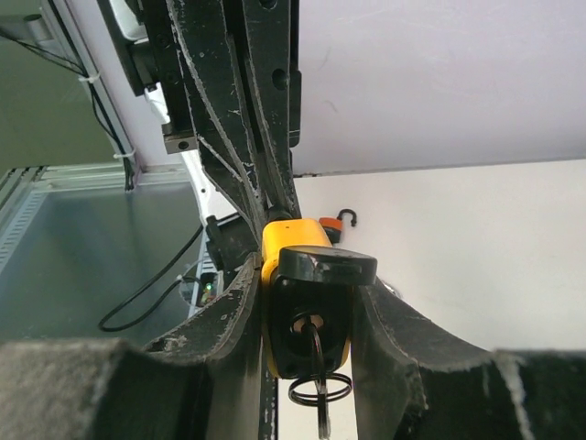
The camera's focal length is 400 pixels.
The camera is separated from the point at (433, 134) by 804mm.
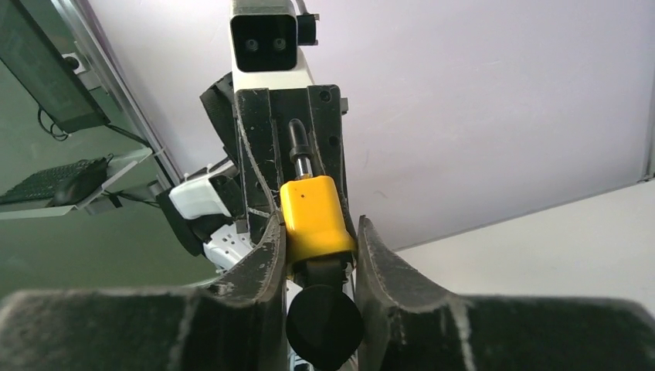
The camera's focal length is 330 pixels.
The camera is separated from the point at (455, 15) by 605mm.
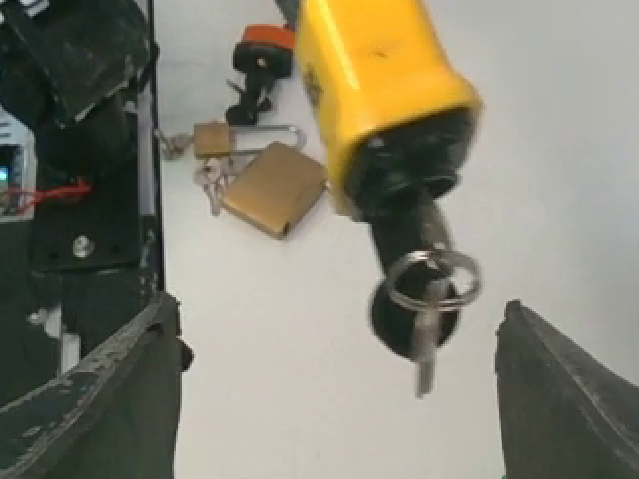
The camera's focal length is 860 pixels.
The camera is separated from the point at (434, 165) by 160mm.
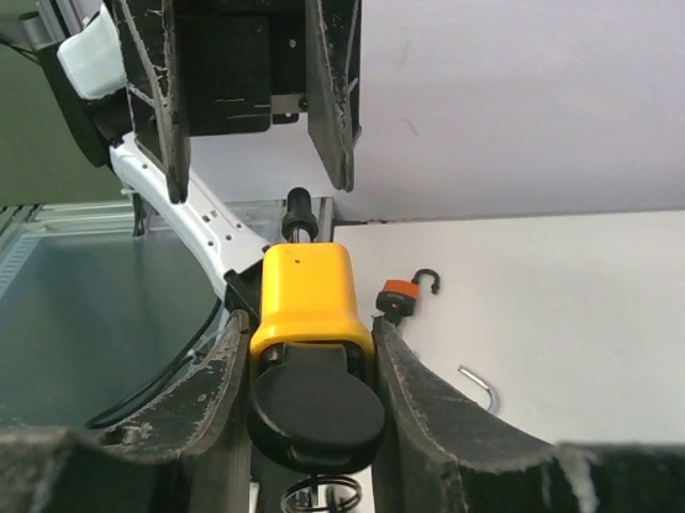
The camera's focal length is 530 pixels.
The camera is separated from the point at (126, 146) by 531mm.
